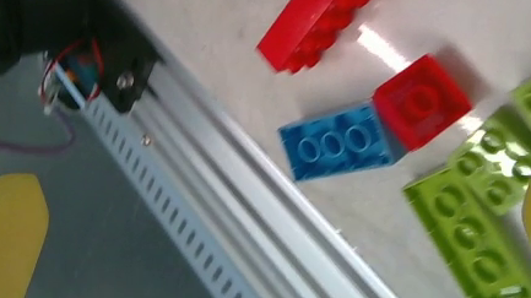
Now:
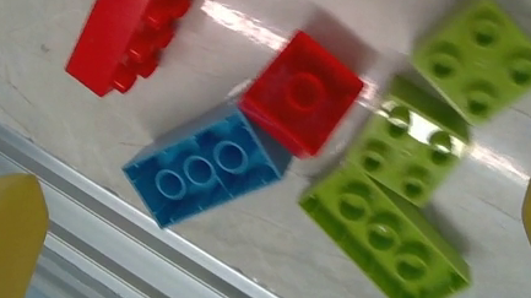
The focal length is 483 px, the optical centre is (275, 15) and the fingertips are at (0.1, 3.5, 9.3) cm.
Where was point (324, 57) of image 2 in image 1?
[441, 76]
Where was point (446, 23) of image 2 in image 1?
out of view
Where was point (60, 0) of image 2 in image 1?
[260, 1]
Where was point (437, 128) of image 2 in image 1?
[525, 152]
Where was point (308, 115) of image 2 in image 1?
[422, 120]
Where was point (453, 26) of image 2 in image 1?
out of view
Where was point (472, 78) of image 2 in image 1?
out of view
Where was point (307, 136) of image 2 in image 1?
[418, 136]
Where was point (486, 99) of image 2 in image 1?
out of view
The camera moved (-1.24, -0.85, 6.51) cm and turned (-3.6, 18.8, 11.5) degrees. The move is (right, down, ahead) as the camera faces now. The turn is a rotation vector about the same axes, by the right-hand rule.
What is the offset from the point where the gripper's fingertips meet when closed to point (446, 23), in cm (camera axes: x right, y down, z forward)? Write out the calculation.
In image 1: out of view, so can't triangulate
Depth ≈ 15.3 cm
Right of the camera = (x - centre x) * depth / focal length = (446 - 275) * 15.3 / 483 = 5.4 cm
Down from the camera = (y - centre y) * depth / focal length = (23 - 15) * 15.3 / 483 = 0.3 cm
Offset = (right, down, depth) - fingertips = (5.4, 0.3, 15.3) - (0.1, 3.5, 9.3) = (5.3, -3.2, 6.0) cm
Would the fingertips close on that exact spot? no
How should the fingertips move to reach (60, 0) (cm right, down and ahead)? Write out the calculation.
In image 1: (260, 1)
Lens distortion: small
Without the rotation = (260, 1) rotated by (3.6, -18.8, -11.5) degrees = (88, -11)
Shift in x = 88 - 60 = 28 px
Pixels from centre = 88 - 275 = -187 px
Depth = (focal length * move right - pixels from centre * move ahead) / shift = (483 * (-1.24) - (-187) * 6.51) / 28 = (-598.92 - (-1217.37)) / 28 = 618.45 / 28 = 22.1 cm
Right of the camera = (x - centre x) * depth / focal length = (60 - 275) * 22.1 / 483 = -9.8 cm
Down from the camera = (y - centre y) * depth / focal length = (0 - 15) * 22.1 / 483 = -0.7 cm
Offset = (right, down, depth) - fingertips = (-9.8, -0.7, 22.1) - (0.1, 3.5, 9.3) = (-9.9, -4.2, 12.8) cm
Would the fingertips close on that exact spot? no
